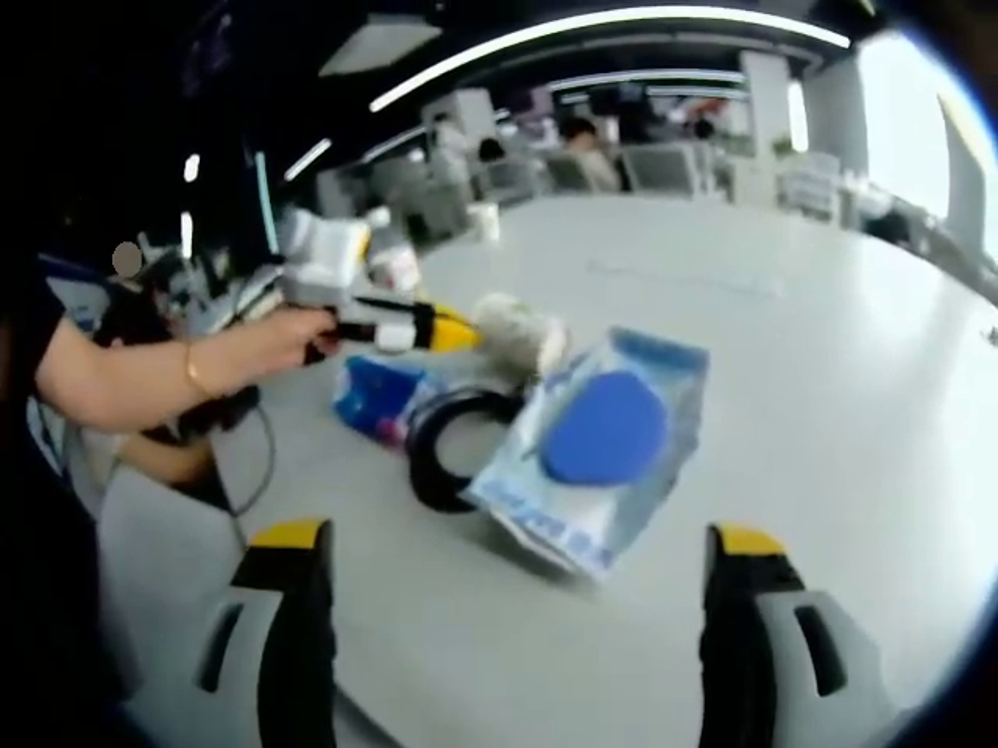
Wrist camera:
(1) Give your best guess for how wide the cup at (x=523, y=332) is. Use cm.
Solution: 5.6 centimetres
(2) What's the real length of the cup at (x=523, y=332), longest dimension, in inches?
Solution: 3.7 inches
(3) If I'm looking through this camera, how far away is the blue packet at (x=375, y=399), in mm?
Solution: 330 millimetres
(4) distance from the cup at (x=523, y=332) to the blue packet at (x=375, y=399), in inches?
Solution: 6.8 inches
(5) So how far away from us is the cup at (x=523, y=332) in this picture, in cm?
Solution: 29.1 centimetres
